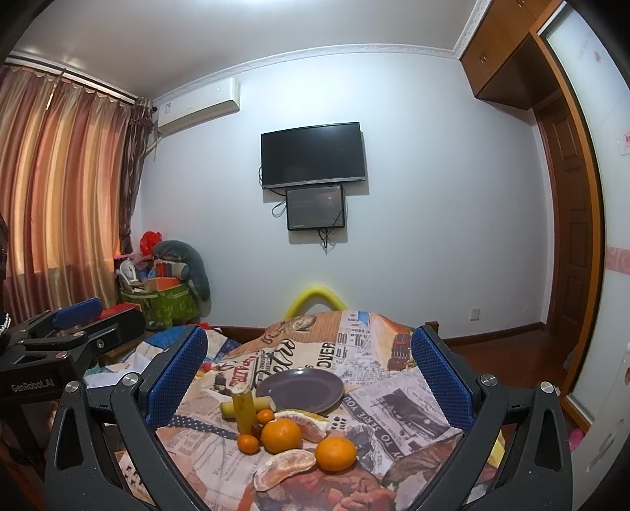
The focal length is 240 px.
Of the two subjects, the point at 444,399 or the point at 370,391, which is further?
the point at 370,391

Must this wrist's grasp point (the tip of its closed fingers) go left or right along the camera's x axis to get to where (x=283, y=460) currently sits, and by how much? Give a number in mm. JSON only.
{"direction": "left", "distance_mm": 37}

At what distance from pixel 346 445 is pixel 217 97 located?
221.3 cm

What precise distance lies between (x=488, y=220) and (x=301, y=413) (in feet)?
6.081

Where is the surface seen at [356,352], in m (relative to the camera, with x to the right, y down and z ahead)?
(0.149, 0.282, 0.706)

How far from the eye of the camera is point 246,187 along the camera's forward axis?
1.751 m

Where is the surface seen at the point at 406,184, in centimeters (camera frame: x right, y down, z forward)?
(68.6, -53.5, 154.9)

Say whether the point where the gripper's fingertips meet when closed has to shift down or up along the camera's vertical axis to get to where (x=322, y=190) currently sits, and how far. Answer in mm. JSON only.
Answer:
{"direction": "up", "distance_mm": 511}

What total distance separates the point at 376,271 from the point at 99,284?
2096 millimetres

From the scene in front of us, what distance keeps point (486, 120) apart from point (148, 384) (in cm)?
232.0

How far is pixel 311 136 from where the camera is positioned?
1.555m

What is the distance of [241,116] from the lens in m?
1.695

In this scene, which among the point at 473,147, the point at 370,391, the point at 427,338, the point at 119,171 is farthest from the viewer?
the point at 119,171

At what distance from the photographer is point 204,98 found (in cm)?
158.8

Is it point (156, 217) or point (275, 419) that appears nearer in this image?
point (275, 419)

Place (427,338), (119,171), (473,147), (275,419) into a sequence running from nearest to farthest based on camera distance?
(427,338) < (275,419) < (473,147) < (119,171)

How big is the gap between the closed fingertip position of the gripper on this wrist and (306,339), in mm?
679

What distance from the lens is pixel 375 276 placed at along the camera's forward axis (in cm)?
166.1

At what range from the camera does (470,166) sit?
4.712 ft

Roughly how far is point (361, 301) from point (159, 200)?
196.1 cm

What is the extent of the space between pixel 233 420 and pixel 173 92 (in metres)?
2.713

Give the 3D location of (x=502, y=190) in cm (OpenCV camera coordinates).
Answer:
(152.9, -55.9, 140.0)

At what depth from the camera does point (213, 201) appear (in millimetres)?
1809

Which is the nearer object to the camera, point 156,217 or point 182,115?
point 182,115

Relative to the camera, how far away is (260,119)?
167.3cm

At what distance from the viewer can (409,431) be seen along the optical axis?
1.108 ft

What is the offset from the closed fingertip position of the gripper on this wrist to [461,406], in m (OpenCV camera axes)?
(0.055, 0.017, -0.065)
